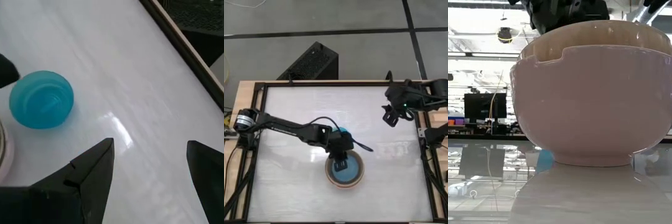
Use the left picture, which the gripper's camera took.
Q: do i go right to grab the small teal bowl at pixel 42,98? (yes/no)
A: no
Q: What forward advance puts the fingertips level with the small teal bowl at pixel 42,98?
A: Approx. 12.2 inches.
